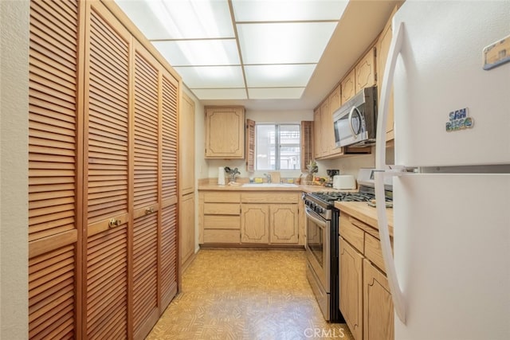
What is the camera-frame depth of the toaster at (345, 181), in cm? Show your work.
Edges: (332, 182), (356, 182)
Real span parallel to the image plane ≈ 29.1 cm
Apparent span = 356 - 332 = 24 px
Focal length ≈ 210 px
Depth = focal length × real span / apparent span = 210 × 29.1 / 24 = 254.6 cm
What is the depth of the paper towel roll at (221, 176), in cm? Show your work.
Edges: (221, 166), (221, 185)
Real span parallel to the image plane ≈ 30.3 cm
Apparent span = 185 - 166 = 19 px
Depth = focal length × real span / apparent span = 210 × 30.3 / 19 = 334.9 cm
